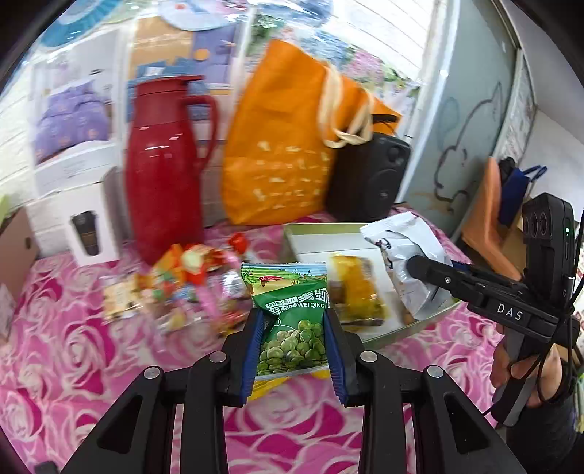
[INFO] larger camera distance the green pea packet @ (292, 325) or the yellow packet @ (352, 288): The yellow packet.
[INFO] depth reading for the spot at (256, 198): 369 mm.
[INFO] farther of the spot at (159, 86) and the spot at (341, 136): The spot at (341, 136).
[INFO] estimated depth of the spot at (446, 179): 757 mm.
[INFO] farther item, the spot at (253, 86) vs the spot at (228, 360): The spot at (253, 86).
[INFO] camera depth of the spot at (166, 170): 263 mm.
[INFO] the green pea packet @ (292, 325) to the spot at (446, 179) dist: 987 mm.
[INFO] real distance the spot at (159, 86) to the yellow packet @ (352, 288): 371 mm.
